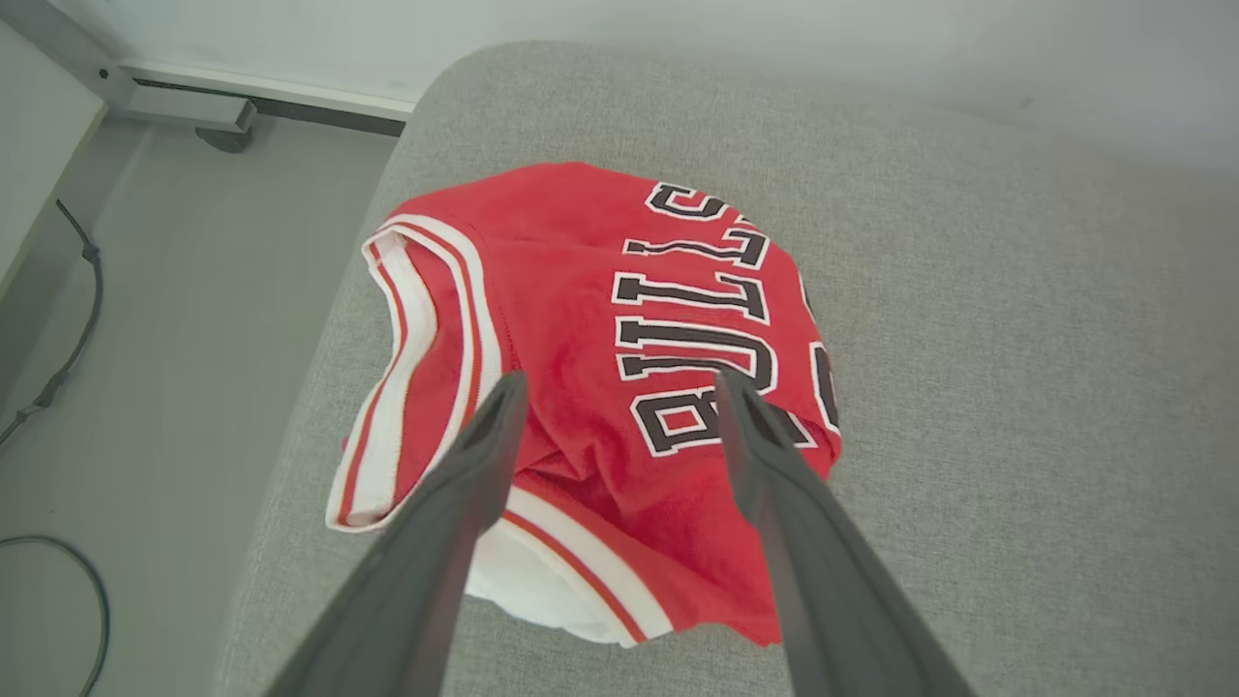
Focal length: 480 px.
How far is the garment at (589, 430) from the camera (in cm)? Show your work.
True size: about 17.8 cm
Edge pixels: (563, 627), (625, 175)
Size in pixels = sqrt((625 - 563)^2 + (627 - 175)^2) = 456 px
Depth = focal length * true size / size in pixels = 480 * 17.8 / 456 = 18.7 cm
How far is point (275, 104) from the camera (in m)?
0.63
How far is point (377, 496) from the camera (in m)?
0.17
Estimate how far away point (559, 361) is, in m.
0.17
